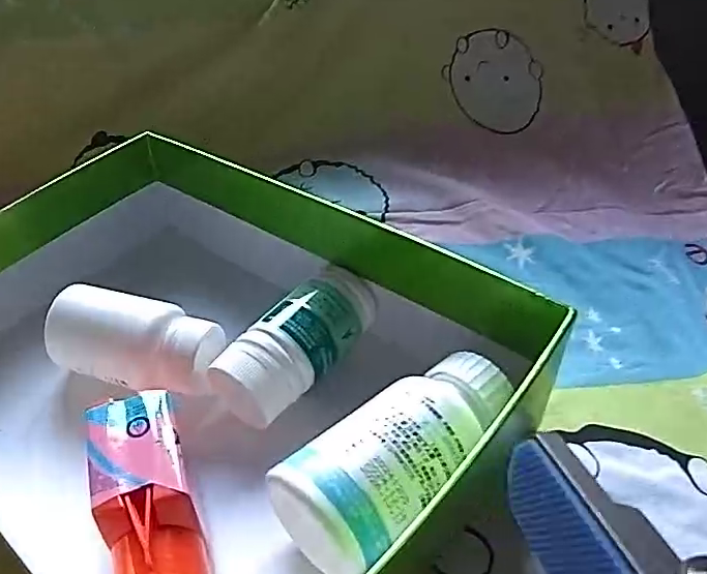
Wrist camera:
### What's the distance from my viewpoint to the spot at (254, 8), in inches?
17.9

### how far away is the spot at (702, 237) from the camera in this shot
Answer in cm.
41.3

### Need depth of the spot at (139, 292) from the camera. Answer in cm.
36.1

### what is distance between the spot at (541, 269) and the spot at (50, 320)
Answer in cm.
28.0

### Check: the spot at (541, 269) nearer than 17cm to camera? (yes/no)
no

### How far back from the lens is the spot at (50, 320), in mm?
288

